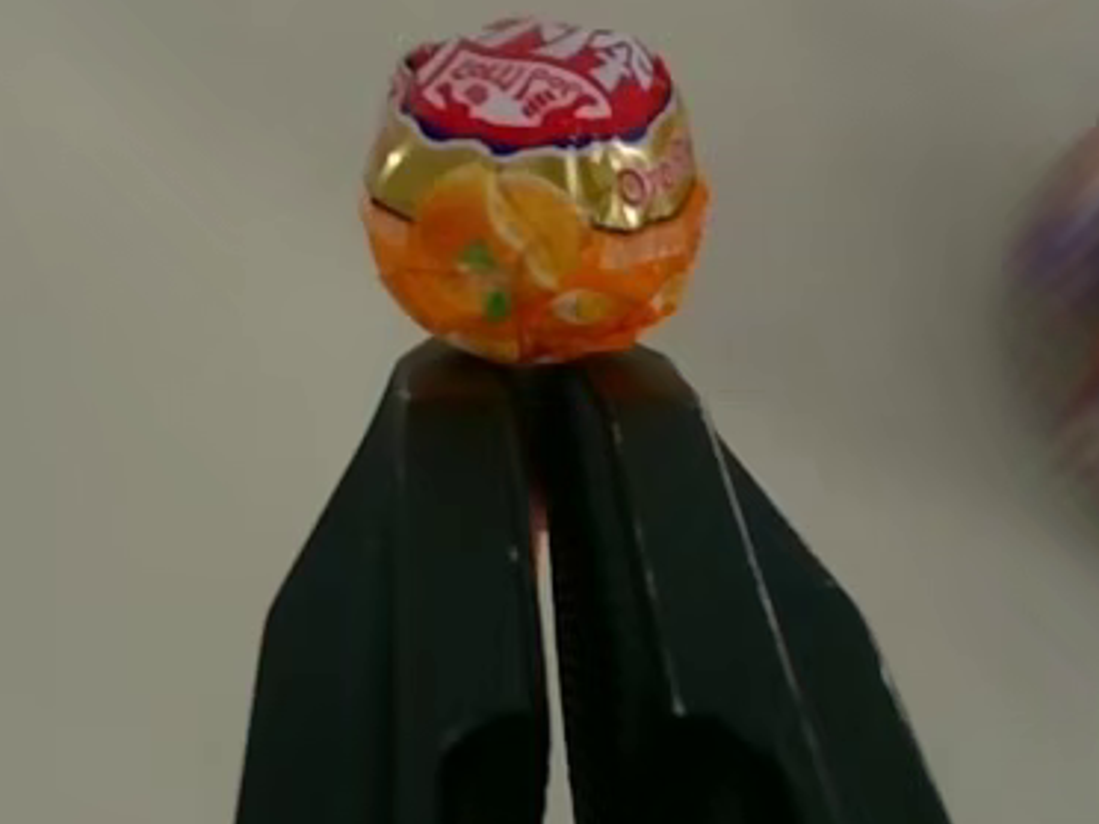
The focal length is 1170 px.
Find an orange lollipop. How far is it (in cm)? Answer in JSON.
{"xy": [530, 187], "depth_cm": 8.3}
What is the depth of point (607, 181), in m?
0.084
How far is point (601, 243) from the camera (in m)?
0.084
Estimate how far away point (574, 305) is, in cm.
8.4
